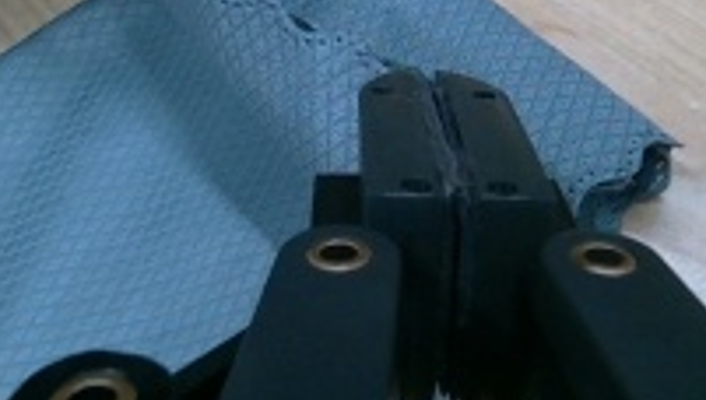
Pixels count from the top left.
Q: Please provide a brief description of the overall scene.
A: A dark robotic gripper with its two fingers close together extends over a piece of textured fabric. The fabric lies on a light surface with a wood-like appearance, and one of its edges is curled and uneven.
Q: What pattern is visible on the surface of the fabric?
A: A diamond grid pattern
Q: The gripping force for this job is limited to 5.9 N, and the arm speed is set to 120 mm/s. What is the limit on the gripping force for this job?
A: 5.9 N
Q: Which of the point at [159, 22] and the point at [539, 387] is the camera farther from? Format: JSON
A: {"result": "point at [159, 22]"}
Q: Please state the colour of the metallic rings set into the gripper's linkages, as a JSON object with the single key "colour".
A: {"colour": "bronze"}
